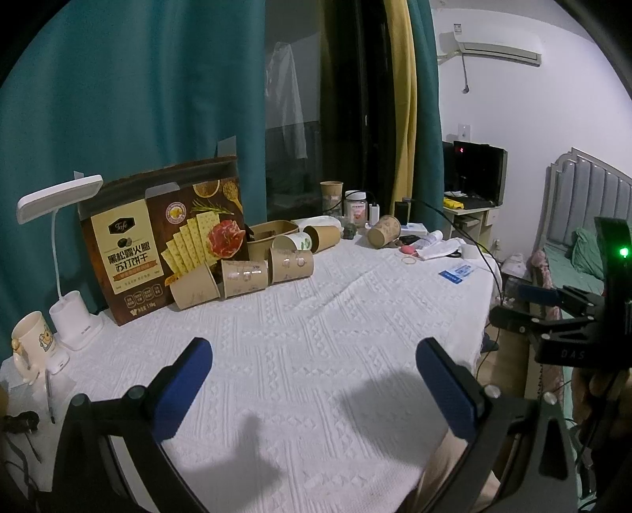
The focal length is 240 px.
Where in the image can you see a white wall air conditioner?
(489, 47)

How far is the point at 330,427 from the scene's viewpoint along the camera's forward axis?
8.68 inches

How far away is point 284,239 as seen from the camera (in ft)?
1.783

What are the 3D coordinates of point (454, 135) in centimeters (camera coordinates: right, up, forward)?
(122.8, 116.3, 161.4)

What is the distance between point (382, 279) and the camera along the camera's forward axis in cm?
48.6

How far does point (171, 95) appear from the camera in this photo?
37.8cm

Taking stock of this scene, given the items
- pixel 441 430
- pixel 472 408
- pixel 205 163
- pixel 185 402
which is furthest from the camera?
pixel 205 163

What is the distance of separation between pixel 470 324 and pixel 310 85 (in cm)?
146.8

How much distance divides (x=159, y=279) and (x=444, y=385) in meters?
0.471

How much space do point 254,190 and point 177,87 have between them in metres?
0.350

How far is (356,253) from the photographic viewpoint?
1.980ft

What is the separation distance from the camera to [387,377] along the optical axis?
0.905ft

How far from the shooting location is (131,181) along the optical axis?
30.9 centimetres

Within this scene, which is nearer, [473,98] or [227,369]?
[227,369]

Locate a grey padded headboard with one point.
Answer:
[584, 205]

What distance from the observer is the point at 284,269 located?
0.467 metres

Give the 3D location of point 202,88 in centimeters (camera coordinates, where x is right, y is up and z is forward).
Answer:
(-25.7, 41.7, 40.3)

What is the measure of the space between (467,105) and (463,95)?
11.1 centimetres
